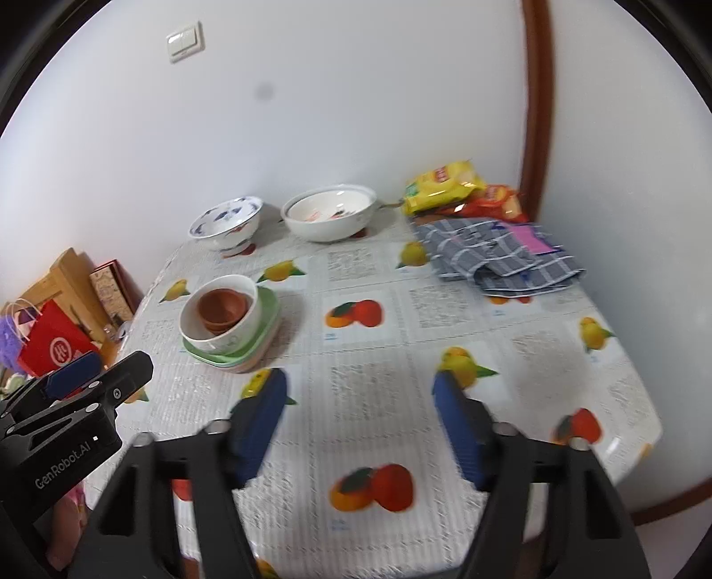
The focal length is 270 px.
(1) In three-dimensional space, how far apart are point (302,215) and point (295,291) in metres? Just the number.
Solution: 0.227
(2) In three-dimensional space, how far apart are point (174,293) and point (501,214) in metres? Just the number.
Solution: 0.698
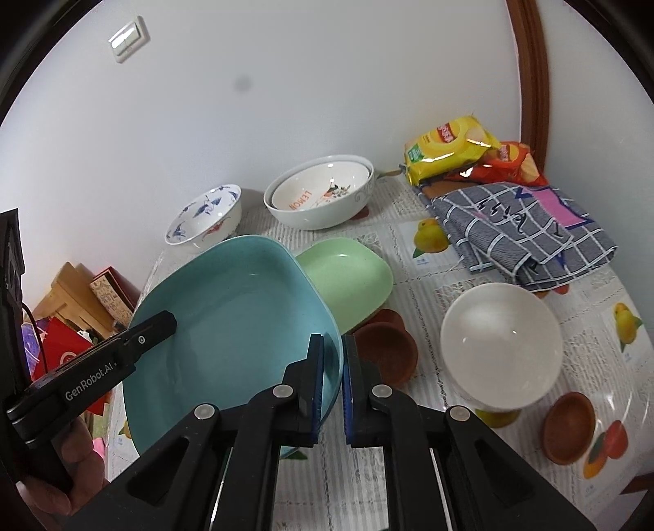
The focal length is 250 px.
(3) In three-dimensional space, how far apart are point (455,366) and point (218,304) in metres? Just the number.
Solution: 0.193
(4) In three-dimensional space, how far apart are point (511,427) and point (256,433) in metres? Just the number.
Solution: 0.240
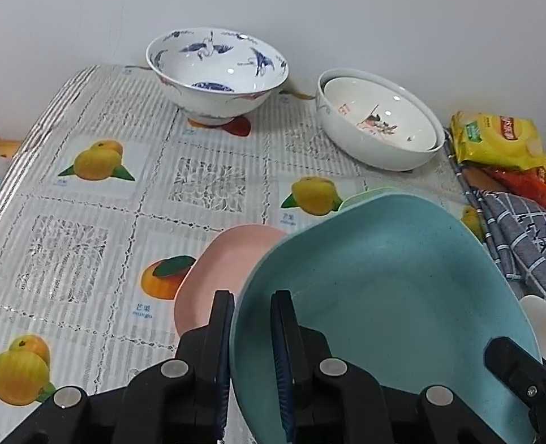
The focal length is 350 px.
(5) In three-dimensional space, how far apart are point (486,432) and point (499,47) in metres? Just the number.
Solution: 0.638
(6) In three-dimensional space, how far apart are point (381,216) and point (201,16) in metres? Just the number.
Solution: 0.437
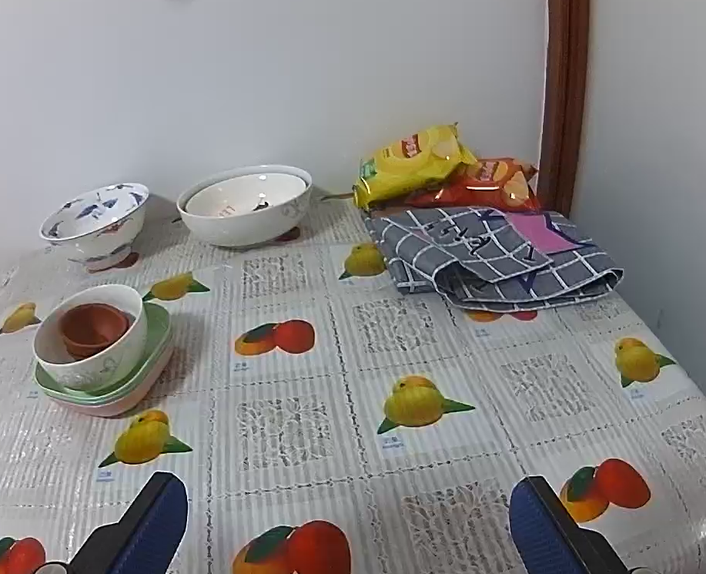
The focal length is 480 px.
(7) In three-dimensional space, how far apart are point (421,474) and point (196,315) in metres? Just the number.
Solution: 0.317
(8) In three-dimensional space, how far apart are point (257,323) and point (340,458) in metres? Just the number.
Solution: 0.202
